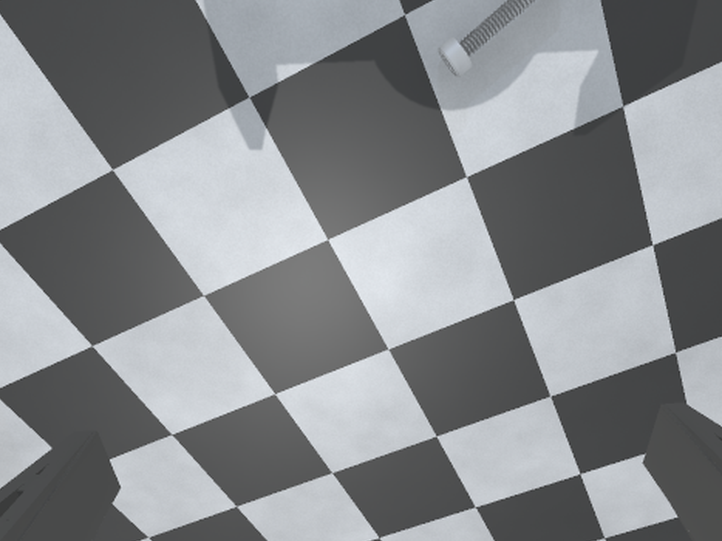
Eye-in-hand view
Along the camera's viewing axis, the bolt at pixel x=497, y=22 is 13.7 cm out.
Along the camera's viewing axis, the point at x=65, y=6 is 14.3 cm out.
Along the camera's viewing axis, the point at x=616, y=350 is 19.9 cm out.
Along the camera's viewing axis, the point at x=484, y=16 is 14.3 cm out.
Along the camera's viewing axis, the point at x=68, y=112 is 15.7 cm out.
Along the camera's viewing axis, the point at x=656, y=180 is 16.5 cm out.
